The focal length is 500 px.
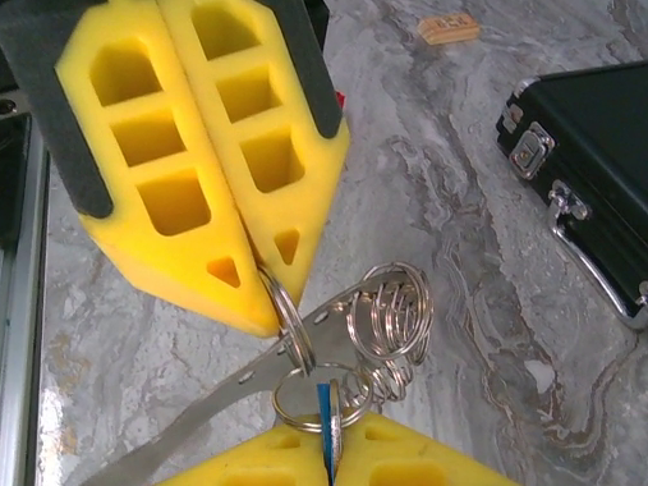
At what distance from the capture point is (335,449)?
0.074 meters

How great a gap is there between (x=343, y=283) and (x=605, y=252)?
0.187 metres

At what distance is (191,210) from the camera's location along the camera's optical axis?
0.095 metres

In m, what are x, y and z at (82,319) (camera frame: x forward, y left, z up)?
(0.299, 0.145, -0.046)

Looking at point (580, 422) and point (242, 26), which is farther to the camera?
point (580, 422)

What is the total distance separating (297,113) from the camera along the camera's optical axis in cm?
9.2

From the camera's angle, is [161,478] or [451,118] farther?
[451,118]

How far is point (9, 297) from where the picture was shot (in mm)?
304

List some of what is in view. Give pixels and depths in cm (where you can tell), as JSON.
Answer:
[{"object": "black case", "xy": [629, 188], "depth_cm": 32.9}, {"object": "blue key", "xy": [326, 415], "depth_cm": 8.1}, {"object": "flat metal strip", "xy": [221, 398]}]

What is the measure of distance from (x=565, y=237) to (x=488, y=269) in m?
0.071

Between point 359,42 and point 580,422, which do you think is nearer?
point 580,422

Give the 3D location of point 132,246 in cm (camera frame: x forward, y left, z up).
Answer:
(8.3, 3.2, -0.1)

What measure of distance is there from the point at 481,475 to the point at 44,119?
86 mm

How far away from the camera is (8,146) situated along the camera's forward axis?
0.357 meters

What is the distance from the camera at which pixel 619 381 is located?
316 mm

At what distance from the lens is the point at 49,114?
8.2cm

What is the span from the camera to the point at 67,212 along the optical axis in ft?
1.131

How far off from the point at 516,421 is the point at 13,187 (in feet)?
1.186
